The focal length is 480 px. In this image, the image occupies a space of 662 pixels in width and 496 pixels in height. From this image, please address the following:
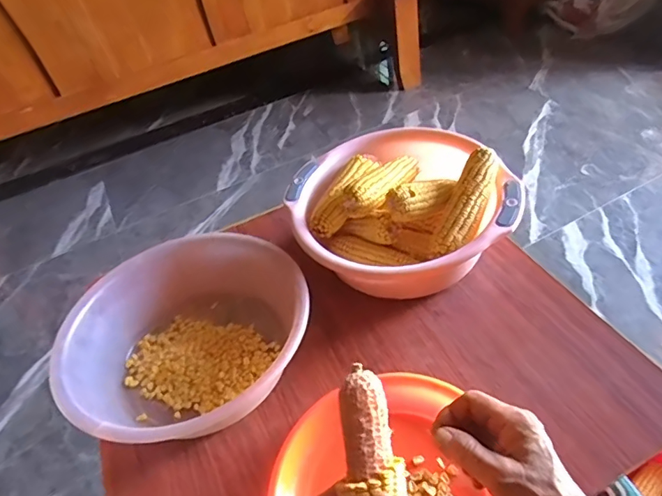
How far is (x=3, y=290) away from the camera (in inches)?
57.63

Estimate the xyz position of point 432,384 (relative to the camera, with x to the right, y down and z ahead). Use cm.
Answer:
(11.3, 15.1, 52.9)

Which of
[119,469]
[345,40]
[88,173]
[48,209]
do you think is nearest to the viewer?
[119,469]

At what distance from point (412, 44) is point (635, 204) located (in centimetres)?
107.7

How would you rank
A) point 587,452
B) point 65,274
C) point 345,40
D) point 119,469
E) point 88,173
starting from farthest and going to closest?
1. point 345,40
2. point 88,173
3. point 65,274
4. point 119,469
5. point 587,452

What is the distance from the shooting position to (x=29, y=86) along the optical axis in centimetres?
152.3

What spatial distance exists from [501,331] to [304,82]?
6.074 ft

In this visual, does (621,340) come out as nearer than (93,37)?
Yes

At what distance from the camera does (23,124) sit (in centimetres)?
157.4

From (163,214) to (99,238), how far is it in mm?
205

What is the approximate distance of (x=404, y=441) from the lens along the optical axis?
507 mm

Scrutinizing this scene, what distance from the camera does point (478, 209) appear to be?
0.609 metres

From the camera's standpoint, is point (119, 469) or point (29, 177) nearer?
point (119, 469)

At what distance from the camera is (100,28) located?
1.502 meters

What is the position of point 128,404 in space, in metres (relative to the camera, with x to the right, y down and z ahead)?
(-0.241, 0.188, 0.596)

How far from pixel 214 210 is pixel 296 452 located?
1.269m

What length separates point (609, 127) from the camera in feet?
6.574

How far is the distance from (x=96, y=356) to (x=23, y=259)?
46.12 inches

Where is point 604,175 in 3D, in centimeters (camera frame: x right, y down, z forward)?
(101.7, -26.8, 173.9)

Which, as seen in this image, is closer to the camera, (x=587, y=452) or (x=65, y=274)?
(x=587, y=452)

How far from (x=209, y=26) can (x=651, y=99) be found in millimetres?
2154

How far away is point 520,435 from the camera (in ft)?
1.092

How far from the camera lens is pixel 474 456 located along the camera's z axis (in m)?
0.332
